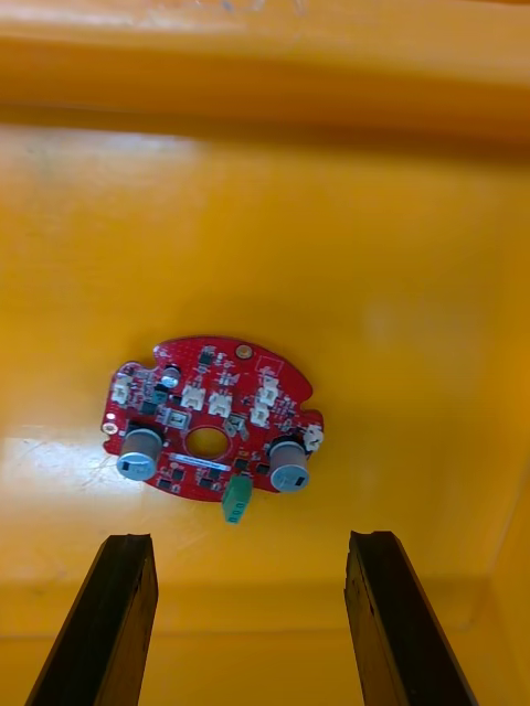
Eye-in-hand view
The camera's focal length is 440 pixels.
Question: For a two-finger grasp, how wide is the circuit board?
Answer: 3.5 inches.

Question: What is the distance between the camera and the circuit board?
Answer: 7.3 inches.

